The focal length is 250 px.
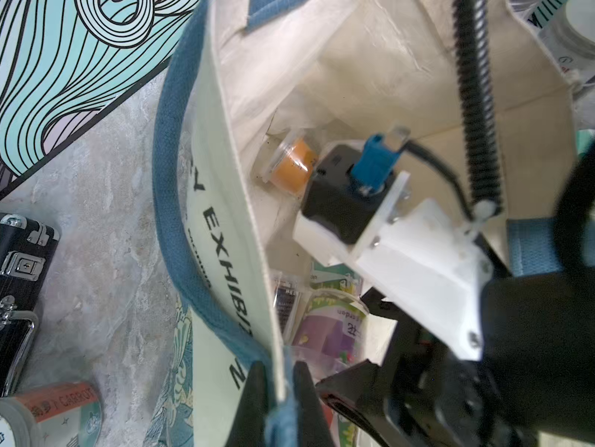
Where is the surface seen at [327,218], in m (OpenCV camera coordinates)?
(0.013, -0.002, 0.115)

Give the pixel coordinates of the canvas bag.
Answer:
(232, 216)

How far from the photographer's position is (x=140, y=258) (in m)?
0.30

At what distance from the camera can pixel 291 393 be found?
7.4cm

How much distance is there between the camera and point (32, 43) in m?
0.29

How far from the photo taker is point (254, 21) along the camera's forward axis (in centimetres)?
11.7

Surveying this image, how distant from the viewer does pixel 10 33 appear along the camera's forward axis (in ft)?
0.91

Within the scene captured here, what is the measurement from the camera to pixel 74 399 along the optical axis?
0.734 ft

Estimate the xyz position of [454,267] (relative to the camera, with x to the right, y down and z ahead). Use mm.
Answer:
(63, 17, 107)

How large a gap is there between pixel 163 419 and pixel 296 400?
9.88 inches

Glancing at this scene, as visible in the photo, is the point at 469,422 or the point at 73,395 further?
the point at 73,395

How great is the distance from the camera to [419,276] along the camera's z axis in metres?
0.10

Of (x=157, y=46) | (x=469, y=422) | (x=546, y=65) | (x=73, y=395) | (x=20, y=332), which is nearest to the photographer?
(x=469, y=422)

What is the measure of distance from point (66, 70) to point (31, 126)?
0.09 metres

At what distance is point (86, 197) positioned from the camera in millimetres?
324

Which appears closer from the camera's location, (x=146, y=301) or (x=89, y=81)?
(x=146, y=301)

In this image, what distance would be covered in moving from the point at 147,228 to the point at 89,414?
191 millimetres

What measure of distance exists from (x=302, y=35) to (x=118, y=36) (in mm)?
371
